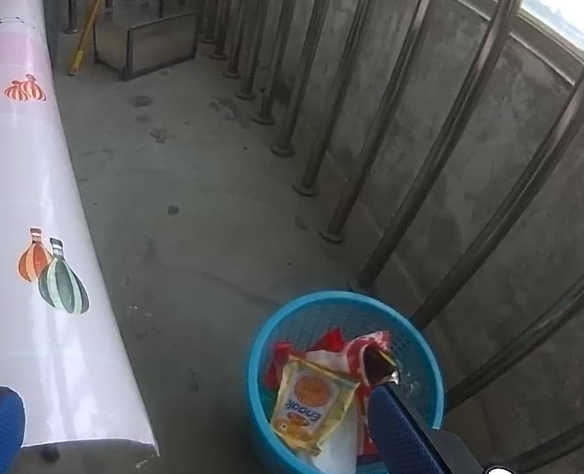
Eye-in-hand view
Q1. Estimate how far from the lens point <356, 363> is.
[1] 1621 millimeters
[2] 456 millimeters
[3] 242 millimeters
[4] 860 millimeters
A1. 2

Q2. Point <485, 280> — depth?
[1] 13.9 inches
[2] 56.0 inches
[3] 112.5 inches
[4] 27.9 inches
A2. 4

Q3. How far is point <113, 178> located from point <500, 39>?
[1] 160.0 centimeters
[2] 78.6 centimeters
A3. 2

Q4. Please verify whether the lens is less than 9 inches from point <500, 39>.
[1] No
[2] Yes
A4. 1

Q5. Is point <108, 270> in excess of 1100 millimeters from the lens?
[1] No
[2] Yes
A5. 1

